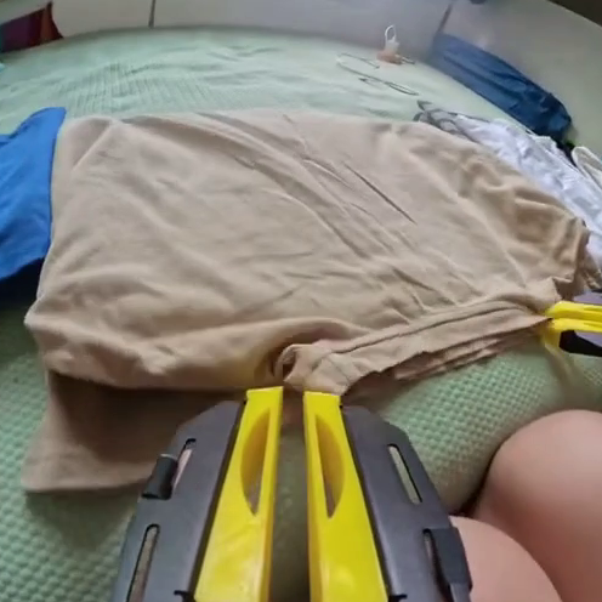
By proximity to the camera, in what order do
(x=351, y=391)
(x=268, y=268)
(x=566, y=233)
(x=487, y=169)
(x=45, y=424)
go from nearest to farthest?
(x=45, y=424) < (x=351, y=391) < (x=268, y=268) < (x=566, y=233) < (x=487, y=169)

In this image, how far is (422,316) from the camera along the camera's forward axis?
0.341 metres

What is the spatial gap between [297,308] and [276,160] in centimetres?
25.0

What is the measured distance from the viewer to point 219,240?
0.337m

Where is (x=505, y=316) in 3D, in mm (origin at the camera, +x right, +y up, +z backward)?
(241, -4, -369)

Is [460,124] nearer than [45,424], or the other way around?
[45,424]

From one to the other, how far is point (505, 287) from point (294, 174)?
0.307 meters

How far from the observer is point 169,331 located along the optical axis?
9.75 inches

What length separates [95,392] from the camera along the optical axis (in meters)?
0.221

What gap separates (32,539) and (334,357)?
269 millimetres

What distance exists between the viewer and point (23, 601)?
0.389ft

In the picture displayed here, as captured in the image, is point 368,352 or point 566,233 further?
point 566,233

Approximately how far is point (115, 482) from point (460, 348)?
13.19 inches

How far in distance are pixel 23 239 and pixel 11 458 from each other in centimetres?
17.8

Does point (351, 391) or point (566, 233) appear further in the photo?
point (566, 233)

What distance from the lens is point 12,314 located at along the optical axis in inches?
9.76

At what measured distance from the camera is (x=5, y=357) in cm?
22.6

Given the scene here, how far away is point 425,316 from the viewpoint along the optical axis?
34.1cm

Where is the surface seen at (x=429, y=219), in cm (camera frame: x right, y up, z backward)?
(17.8, 12.4, -47.3)

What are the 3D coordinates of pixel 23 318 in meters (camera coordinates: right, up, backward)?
(-0.245, 0.004, -0.249)

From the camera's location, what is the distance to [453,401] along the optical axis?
0.295 m

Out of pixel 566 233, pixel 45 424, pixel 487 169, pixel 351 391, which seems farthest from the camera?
pixel 487 169

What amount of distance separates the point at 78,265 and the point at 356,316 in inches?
9.53
